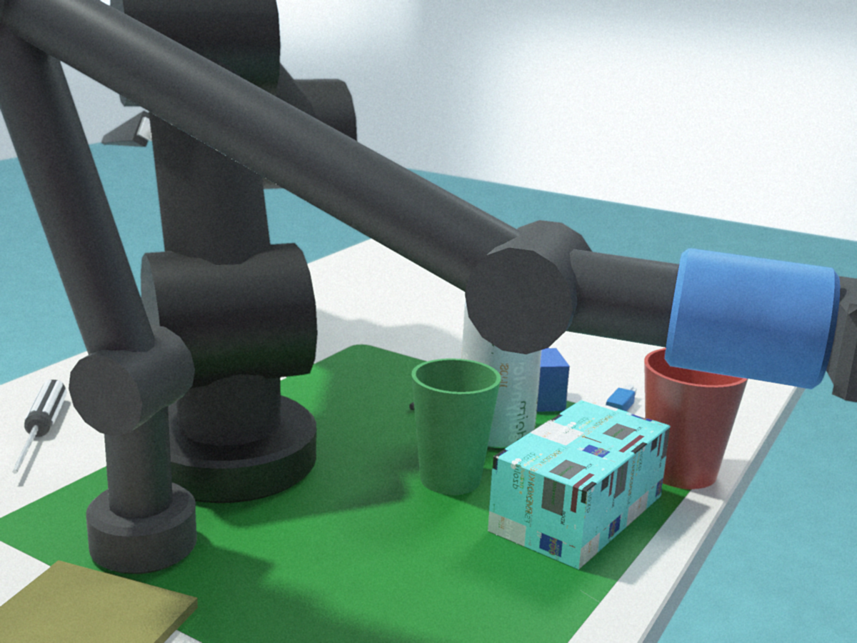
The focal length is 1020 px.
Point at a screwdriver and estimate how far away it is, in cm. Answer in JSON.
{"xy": [42, 414], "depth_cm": 83.3}
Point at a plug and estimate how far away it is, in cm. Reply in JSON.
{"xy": [622, 398], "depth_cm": 92.8}
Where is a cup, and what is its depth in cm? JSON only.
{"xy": [691, 418], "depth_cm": 77.3}
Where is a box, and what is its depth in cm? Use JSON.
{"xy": [577, 481], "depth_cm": 68.1}
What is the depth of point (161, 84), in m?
0.546
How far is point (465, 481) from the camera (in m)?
0.776
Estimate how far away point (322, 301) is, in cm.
118.2
